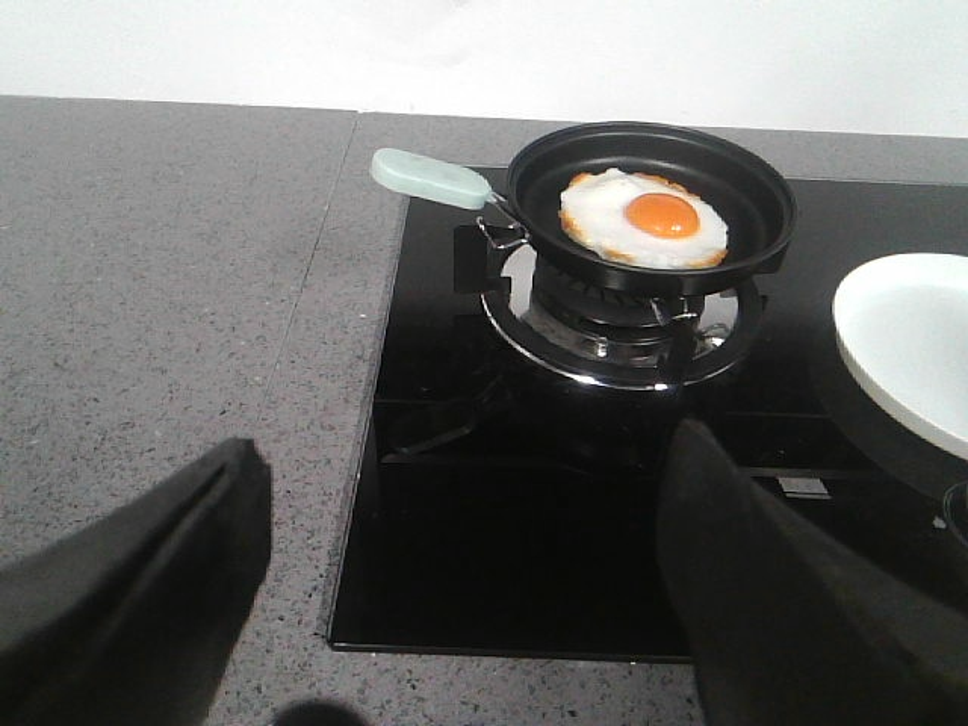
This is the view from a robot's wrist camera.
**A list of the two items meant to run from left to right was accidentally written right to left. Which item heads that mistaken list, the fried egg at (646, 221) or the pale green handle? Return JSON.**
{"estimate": "the fried egg"}

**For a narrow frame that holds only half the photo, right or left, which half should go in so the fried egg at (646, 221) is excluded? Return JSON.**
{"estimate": "left"}

